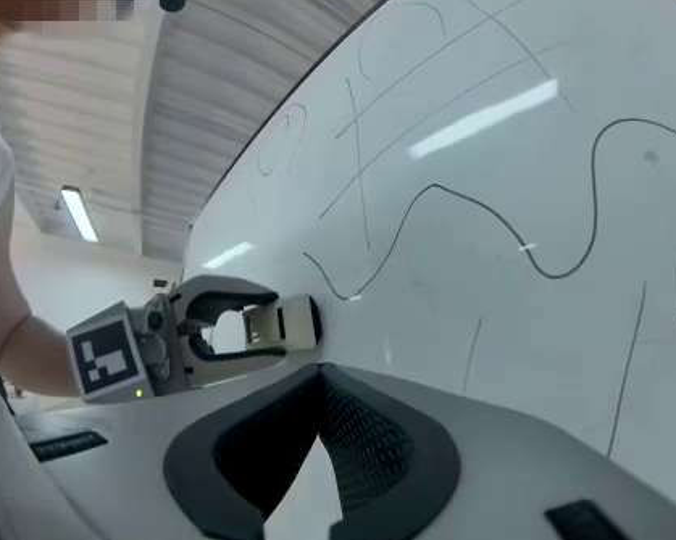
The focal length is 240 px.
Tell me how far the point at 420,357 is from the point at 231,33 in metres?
2.012

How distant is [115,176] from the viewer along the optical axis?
2052 millimetres

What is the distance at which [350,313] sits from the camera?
215 millimetres

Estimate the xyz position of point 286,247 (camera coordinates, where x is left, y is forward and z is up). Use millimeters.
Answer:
(68, 314, 29)

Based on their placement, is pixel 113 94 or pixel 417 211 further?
pixel 113 94

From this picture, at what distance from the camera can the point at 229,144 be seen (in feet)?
6.626

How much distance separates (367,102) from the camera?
252 mm

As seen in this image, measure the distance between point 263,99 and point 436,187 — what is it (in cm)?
208.2

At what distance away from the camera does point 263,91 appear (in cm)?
155.8

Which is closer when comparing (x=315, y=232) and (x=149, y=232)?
(x=315, y=232)

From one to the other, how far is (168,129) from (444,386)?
8.640ft

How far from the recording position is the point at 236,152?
2.126 meters

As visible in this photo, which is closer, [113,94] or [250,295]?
[250,295]

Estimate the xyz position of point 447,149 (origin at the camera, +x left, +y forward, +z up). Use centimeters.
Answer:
(-8.9, 17.0, 9.4)

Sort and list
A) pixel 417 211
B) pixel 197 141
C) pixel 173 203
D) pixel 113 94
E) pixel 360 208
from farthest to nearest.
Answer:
pixel 173 203 > pixel 197 141 > pixel 113 94 > pixel 360 208 > pixel 417 211

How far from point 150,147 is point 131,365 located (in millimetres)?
2706

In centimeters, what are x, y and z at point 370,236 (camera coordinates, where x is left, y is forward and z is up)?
(-2.9, 21.5, 3.0)

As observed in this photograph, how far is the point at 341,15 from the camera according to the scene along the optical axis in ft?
3.518

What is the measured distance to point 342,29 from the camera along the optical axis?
1.169 metres

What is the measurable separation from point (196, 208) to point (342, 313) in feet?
11.255

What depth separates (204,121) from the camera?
5.628 feet

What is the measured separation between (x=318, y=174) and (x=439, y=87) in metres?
0.174

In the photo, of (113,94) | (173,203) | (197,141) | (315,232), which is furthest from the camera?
(173,203)
